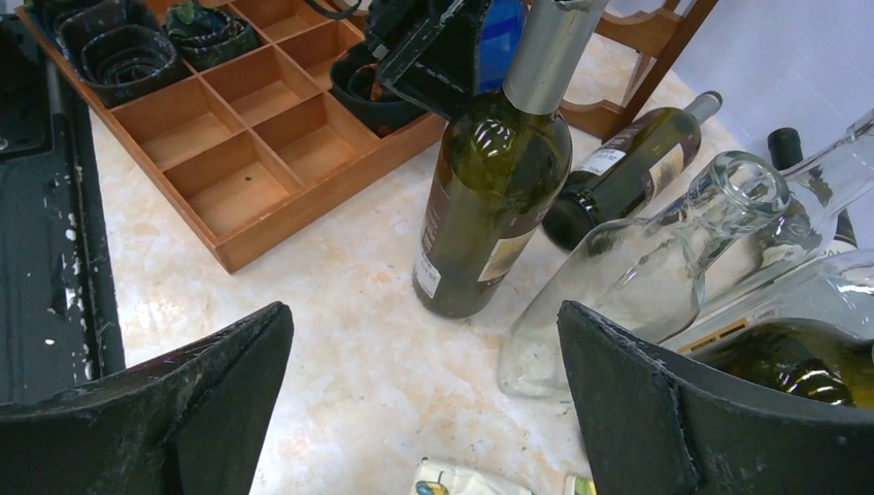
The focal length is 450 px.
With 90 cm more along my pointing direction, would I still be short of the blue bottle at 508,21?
nope
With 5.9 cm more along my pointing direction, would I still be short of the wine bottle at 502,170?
yep
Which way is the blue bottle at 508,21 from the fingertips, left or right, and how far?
80 mm to the right
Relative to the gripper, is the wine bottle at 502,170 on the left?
nope
